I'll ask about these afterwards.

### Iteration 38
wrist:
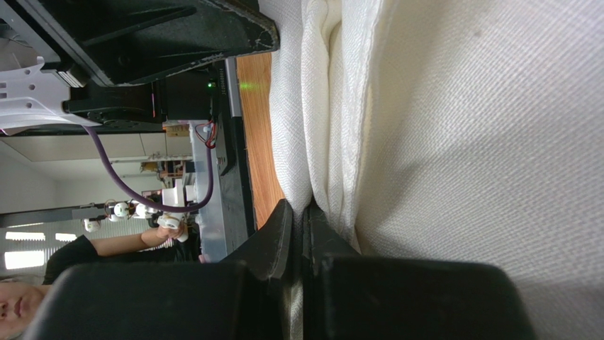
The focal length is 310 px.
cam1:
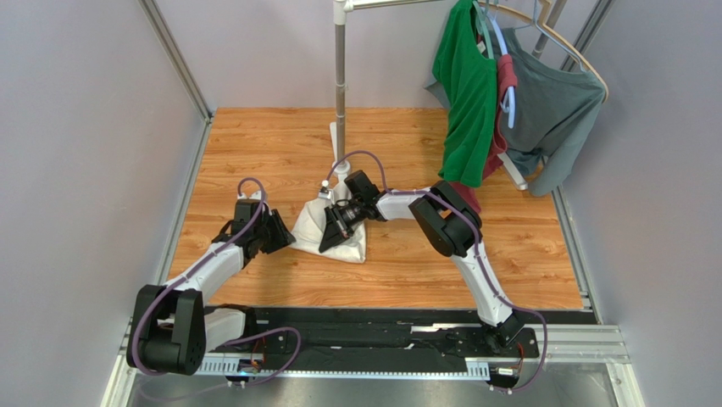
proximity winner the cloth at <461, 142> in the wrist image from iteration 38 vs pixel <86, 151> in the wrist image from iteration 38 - The cloth at <461, 142> in the wrist image from iteration 38.

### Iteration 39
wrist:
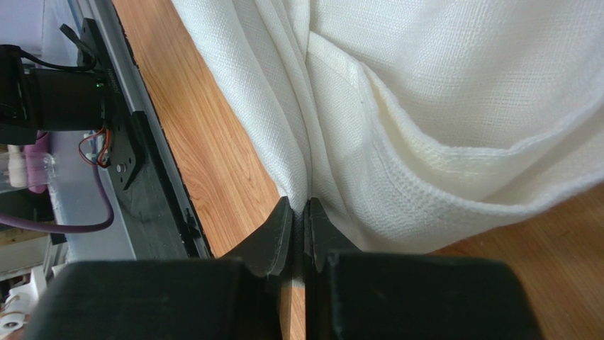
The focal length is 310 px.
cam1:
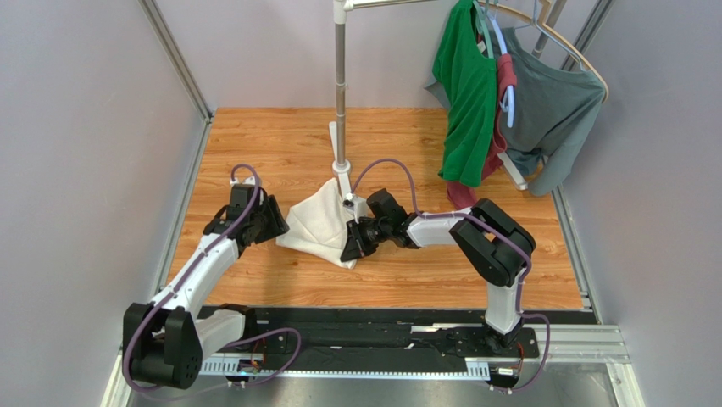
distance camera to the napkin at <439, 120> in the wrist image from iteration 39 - 4.5 inches.
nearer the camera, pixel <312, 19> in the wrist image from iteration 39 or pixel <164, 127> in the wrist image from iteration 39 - Pixel <312, 19> in the wrist image from iteration 39.
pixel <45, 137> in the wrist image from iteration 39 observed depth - 26.2 inches.
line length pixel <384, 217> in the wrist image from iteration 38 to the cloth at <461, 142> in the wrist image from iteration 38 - 1.7 inches.
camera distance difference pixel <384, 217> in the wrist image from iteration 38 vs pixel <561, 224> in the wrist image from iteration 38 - 2.1 inches.
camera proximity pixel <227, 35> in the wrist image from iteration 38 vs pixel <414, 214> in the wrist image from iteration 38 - Pixel <414, 214> in the wrist image from iteration 38.
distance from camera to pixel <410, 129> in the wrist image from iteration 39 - 3.6 inches.
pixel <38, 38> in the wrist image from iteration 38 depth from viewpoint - 5.1 inches.
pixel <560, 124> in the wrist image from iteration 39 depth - 3.3 inches.
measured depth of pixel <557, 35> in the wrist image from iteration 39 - 3.4 inches.
